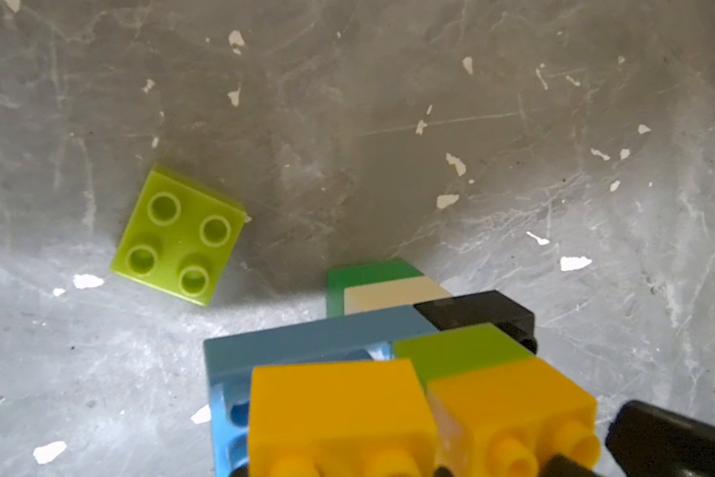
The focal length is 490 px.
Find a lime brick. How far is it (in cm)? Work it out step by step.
Location: (186, 222)
Endpoints: (158, 289), (202, 185)
Size in the image = √((202 − 158)² + (289 − 185)²) = 113 px
True size ≈ 3.3 cm
Distance from the camera = focal length × true size / size in the image = 490 × 3.3 / 113 = 14.3 cm
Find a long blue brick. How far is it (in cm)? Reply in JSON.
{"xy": [348, 338], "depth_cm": 14.2}
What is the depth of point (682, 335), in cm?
24.5
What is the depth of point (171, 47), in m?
0.16
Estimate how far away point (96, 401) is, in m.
0.17
